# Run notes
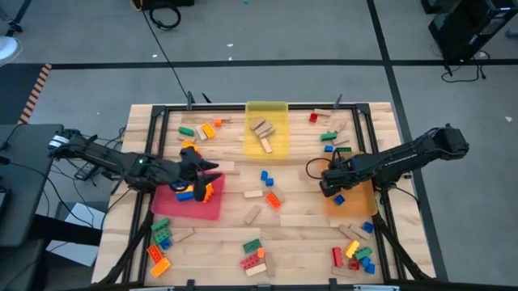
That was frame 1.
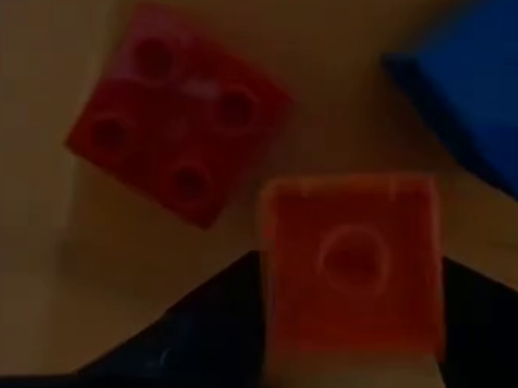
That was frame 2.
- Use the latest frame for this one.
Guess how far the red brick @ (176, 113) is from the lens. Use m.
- 0.096 m
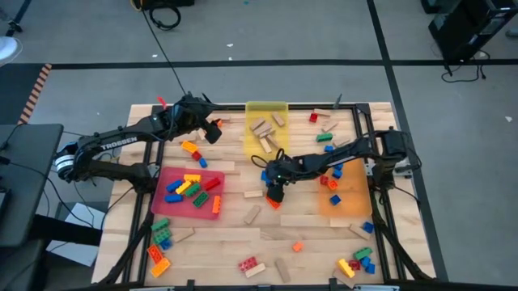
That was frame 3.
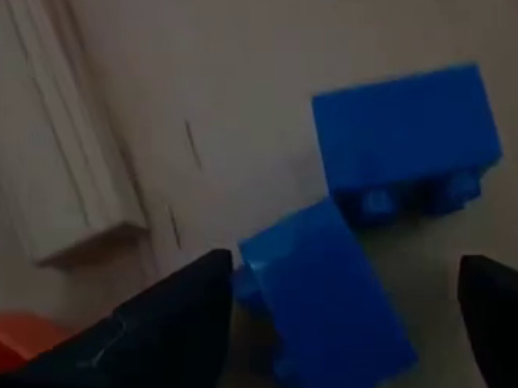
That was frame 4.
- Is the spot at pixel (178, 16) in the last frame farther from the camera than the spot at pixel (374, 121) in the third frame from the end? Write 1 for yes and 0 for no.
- 1
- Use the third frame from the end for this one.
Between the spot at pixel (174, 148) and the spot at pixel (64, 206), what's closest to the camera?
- the spot at pixel (174, 148)
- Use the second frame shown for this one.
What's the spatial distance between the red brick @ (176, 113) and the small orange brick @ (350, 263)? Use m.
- 0.043 m
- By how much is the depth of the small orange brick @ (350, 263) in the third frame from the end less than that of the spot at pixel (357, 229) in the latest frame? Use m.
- 0.039 m
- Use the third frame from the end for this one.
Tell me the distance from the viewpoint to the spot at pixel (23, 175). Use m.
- 0.121 m
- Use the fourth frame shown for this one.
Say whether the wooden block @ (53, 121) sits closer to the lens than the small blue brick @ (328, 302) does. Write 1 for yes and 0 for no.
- 0
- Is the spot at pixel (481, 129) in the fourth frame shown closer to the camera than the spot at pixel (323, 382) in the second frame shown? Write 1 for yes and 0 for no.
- 1
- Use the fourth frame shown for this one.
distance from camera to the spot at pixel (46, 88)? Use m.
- 0.123 m
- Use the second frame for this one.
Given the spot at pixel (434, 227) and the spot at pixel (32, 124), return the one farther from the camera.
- the spot at pixel (32, 124)
